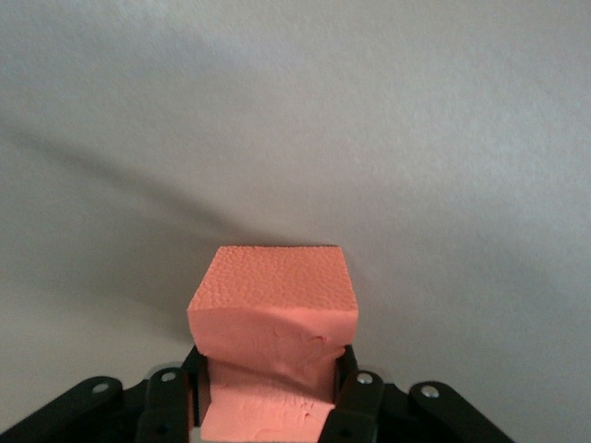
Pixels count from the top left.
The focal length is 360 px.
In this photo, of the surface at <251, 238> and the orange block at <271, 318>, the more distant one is the surface at <251, 238>.
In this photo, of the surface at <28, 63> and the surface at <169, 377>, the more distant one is the surface at <28, 63>.
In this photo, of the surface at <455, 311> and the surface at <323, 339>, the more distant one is the surface at <455, 311>.
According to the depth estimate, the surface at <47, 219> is 16.8 centimeters from the camera.
